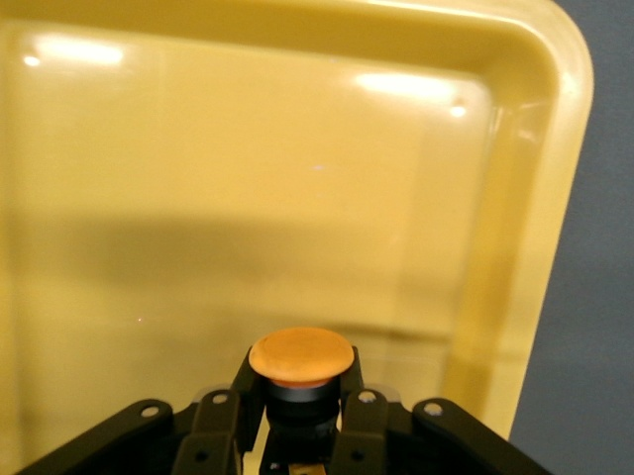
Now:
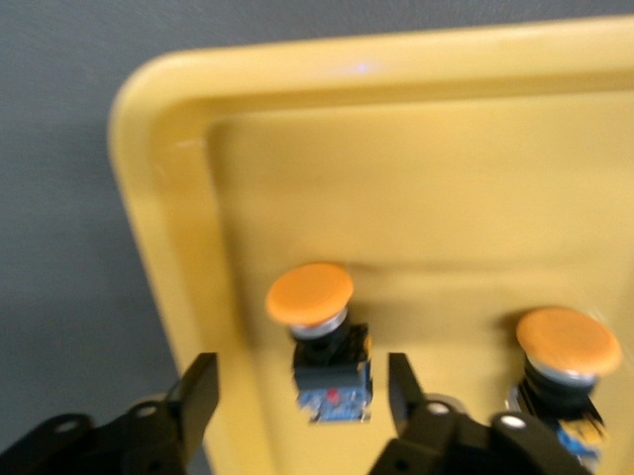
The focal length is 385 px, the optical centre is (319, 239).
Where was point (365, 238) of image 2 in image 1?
[152, 176]
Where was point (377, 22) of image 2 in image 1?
out of view
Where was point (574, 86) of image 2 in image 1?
[338, 47]
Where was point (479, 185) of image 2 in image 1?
[264, 134]
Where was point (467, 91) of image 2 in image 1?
[246, 33]
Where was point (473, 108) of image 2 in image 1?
[257, 56]
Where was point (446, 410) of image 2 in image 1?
on the gripper
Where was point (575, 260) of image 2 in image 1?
[356, 228]
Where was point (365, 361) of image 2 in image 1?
moved
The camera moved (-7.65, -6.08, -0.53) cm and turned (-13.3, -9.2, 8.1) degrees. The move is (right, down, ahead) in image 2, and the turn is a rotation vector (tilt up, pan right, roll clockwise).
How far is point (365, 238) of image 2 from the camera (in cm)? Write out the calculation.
Match in image 1: (152, 176)
Lens distortion: small
Corrected for the turn = (152, 176) rotated by (13.3, 9.2, -8.1) degrees = (200, 106)
Shift in x = 200 − 365 = -165 px
Pixels from centre = 200 − 319 = -119 px
Depth = (focal length × move right − pixels from centre × move ahead) ÷ shift = (385 × (-7.65) − (-119) × (-0.53)) ÷ (-165) = (-2945.25 − 63.07) ÷ (-165) = -3008.32 ÷ (-165) = 18.2 cm
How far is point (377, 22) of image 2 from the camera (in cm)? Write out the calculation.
Match in image 1: out of view, so can't triangulate
Depth ≈ 14.4 cm
